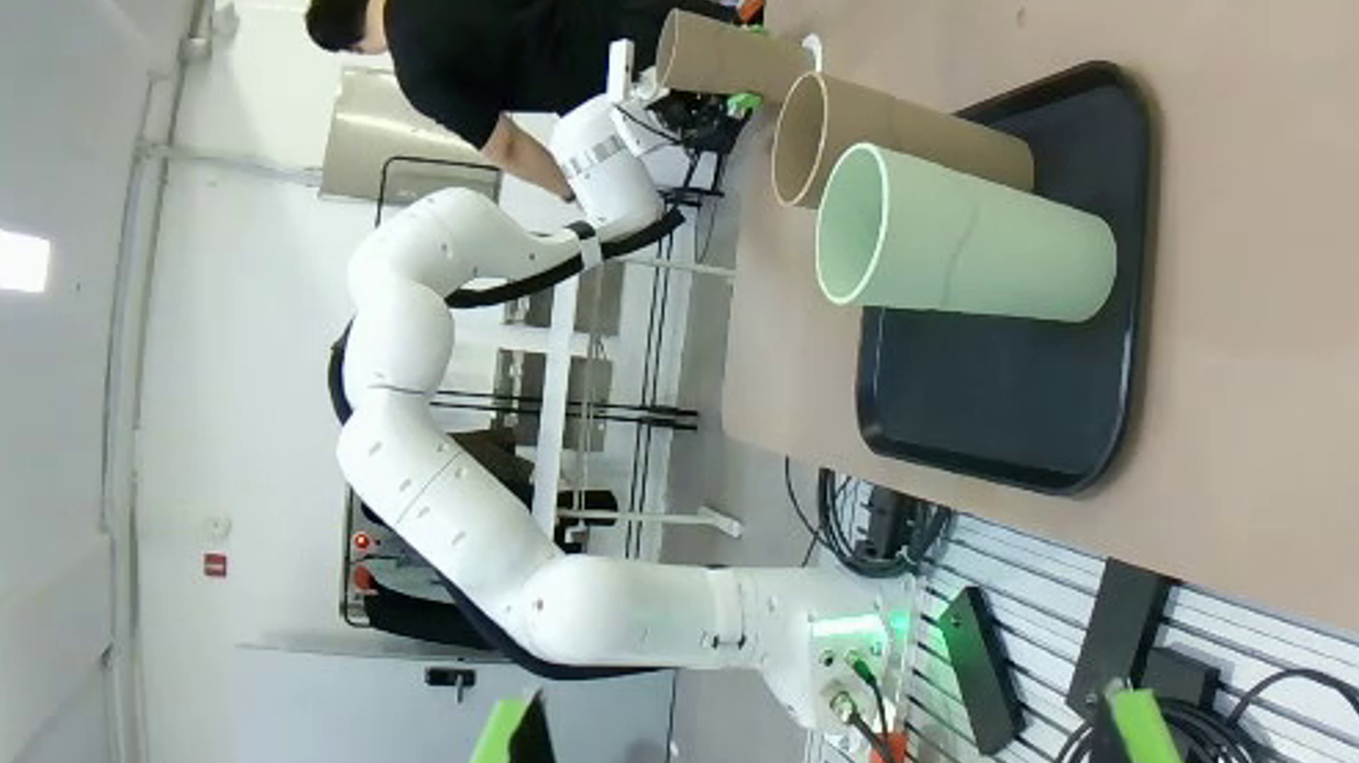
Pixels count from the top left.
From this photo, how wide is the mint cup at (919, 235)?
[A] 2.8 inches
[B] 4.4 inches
[A]
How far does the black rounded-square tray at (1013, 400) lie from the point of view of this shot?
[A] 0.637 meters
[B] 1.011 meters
[A]
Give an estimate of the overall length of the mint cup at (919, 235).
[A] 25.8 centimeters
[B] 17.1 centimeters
[B]
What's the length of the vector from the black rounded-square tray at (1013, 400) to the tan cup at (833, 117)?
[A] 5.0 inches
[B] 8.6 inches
[B]
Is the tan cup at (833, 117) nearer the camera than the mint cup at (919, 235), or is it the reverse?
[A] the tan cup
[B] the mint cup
[B]
